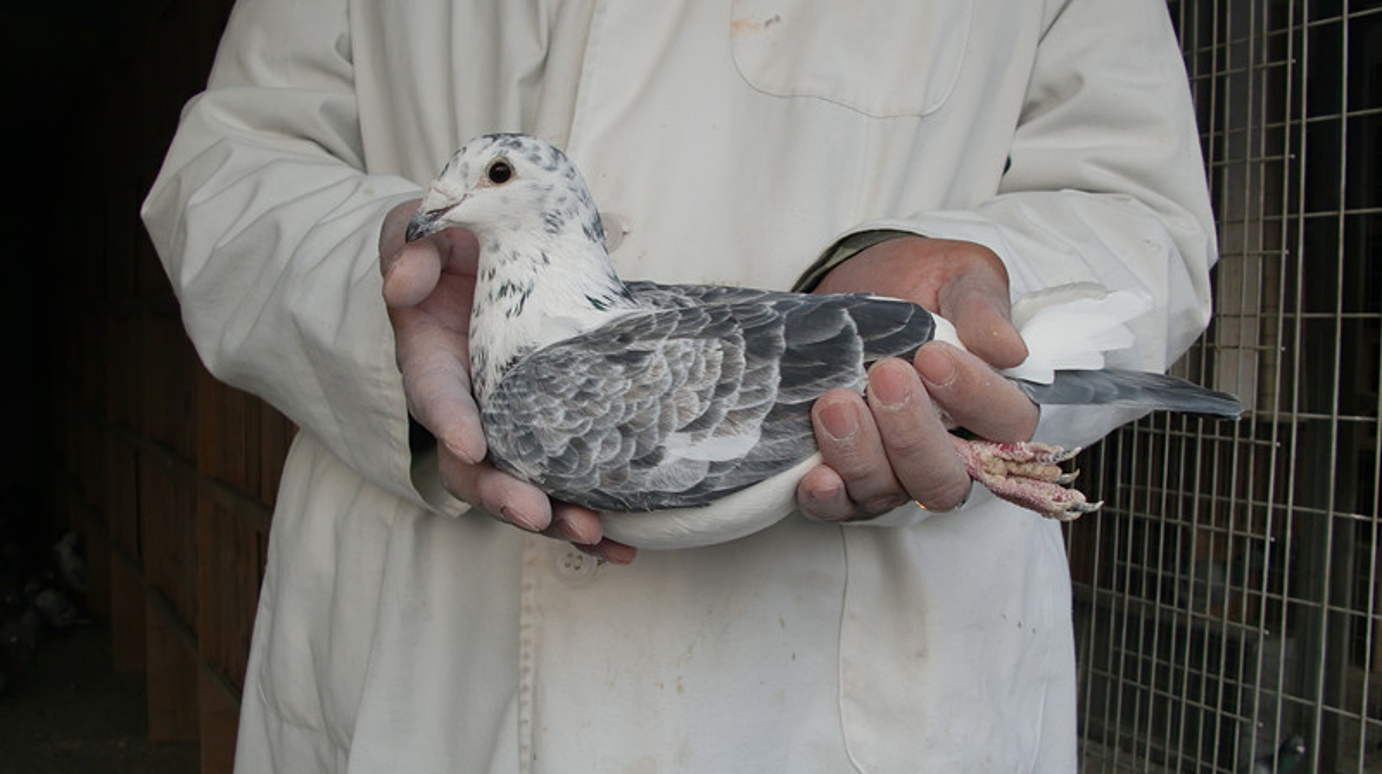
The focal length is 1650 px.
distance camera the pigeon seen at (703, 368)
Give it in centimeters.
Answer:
63.5 centimeters
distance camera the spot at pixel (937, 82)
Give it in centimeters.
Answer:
76.9 centimeters
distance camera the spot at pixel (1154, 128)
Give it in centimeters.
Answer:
79.6 centimeters
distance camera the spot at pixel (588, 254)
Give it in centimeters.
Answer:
69.7 centimeters
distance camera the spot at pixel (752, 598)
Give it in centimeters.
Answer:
72.2 centimeters
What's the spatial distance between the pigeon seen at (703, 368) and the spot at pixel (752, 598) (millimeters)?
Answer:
134 millimeters
